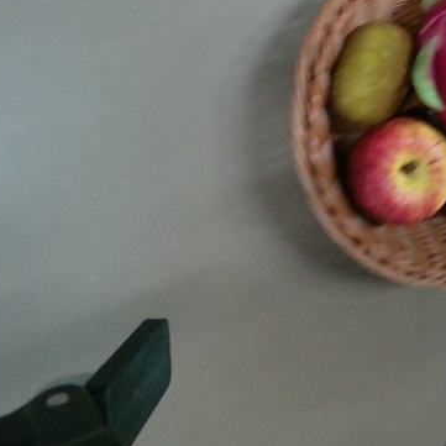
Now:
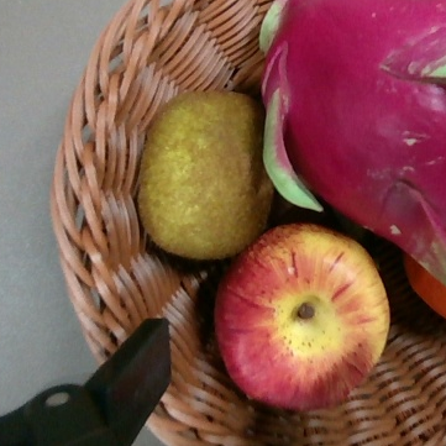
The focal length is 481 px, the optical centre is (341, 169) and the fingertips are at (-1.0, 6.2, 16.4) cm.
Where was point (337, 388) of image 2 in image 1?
[414, 215]
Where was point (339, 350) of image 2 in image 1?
[422, 194]
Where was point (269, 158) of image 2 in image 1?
[420, 74]
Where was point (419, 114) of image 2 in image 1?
out of view
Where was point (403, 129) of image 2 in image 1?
out of view
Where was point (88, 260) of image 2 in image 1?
[310, 98]
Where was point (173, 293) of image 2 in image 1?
[327, 137]
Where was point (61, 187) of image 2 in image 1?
[307, 55]
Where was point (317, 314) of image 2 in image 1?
[416, 170]
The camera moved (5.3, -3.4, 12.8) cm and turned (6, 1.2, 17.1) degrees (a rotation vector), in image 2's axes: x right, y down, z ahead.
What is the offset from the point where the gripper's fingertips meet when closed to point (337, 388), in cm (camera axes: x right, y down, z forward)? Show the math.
Same point in image 1: (414, 215)
Lens distortion: small
With the camera's turn undone = (414, 215) rotated by (-6, -1.2, -17.1) degrees = (423, 243)
Shift in y = 243 - 388 = -145 px
Pixels from centre = 243 - 169 = 74 px
Depth = (focal length * move down - pixels from centre * move ahead) / shift = (481 * (-3.4) - 74 * 12.8) / (-145) = (-1635.4 - 947.2) / (-145) = -2582.6 / (-145) = 17.8 cm
Right of the camera = (x - centre x) * depth / focal length = (337 - 341) * 17.8 / 481 = -0.1 cm
Down from the camera = (y - centre y) * depth / focal length = (388 - 169) * 17.8 / 481 = 8.1 cm
Offset = (right, down, depth) - fingertips = (-0.1, 8.1, 17.8) - (-1.0, 6.2, 16.4) = (0.9, 1.9, 1.4) cm
Between the fingers? no
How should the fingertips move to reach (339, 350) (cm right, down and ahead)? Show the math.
Same point in image 1: (422, 194)
Lens distortion: small
With the camera's turn undone = (422, 194) rotated by (-6, -1.2, -17.1) degrees = (424, 220)
Shift in y = 220 - 350 = -130 px
Pixels from centre = 220 - 169 = 51 px
Depth = (focal length * move down - pixels from centre * move ahead) / shift = (481 * (-3.4) - 51 * 12.8) / (-130) = (-1635.4 - 652.8) / (-130) = -2288.2 / (-130) = 17.6 cm
Right of the camera = (x - centre x) * depth / focal length = (339 - 341) * 17.6 / 481 = -0.1 cm
Down from the camera = (y - centre y) * depth / focal length = (350 - 169) * 17.6 / 481 = 6.6 cm
Offset = (right, down, depth) - fingertips = (-0.1, 6.6, 17.6) - (-1.0, 6.2, 16.4) = (0.9, 0.4, 1.2) cm
Between the fingers? maybe
